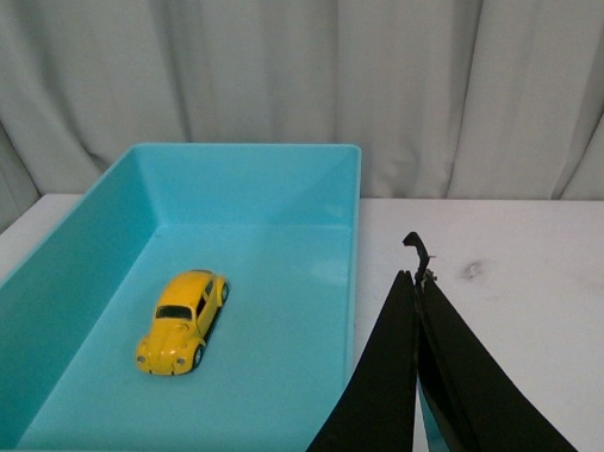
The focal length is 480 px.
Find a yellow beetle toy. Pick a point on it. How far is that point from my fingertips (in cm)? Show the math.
Where the fingertips would meet: at (402, 273), depth ≈ 10.2 cm
Yellow beetle toy: at (181, 324), depth ≈ 36.6 cm
Ahead = object depth − fingertip depth = 36.6 − 10.2 = 26.4 cm
Right of the fingertips ≈ -14.7 cm
Down from the fingertips ≈ 9.5 cm
Distance = √(ahead² + right² + down²) = √(26.4² + (-14.7)² + 9.5²) = 31.7 cm
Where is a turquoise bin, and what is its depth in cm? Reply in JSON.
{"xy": [337, 239], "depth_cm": 51.9}
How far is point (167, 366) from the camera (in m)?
0.351
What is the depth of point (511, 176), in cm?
57.1
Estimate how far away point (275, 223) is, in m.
0.539
